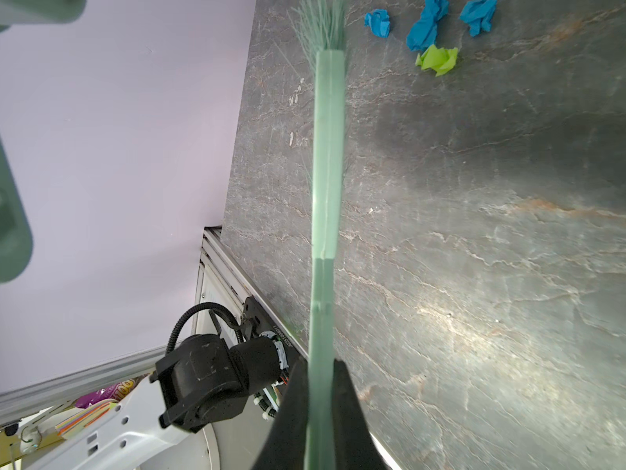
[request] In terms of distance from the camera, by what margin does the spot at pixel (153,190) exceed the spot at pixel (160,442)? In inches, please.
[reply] 8.9
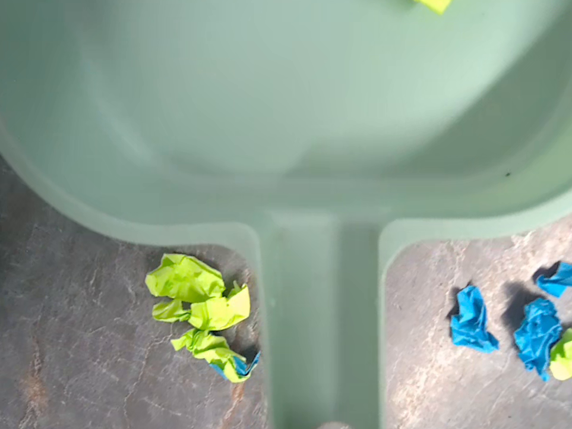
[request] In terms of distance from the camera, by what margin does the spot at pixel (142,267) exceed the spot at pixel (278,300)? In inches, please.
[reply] 5.4
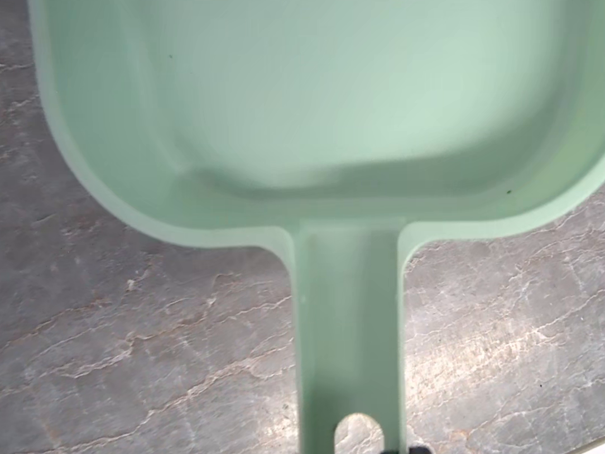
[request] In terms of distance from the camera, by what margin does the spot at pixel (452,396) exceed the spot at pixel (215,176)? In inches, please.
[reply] 4.1
